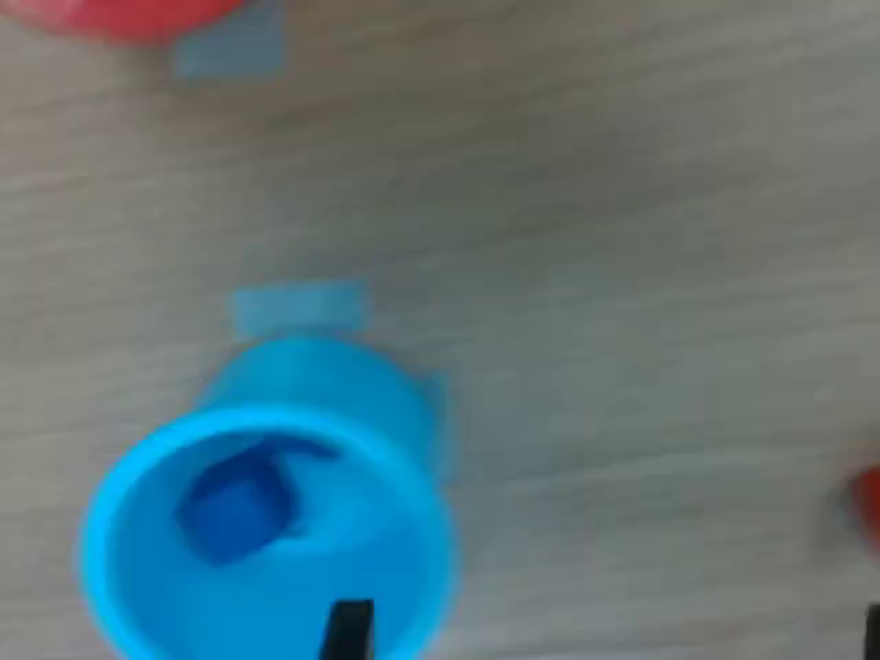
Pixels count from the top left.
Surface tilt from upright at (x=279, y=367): 8 degrees
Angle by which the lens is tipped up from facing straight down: 22 degrees
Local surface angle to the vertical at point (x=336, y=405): 11 degrees
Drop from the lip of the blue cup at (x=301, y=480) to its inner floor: 6.8 centimetres
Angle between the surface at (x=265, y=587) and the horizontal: 83 degrees
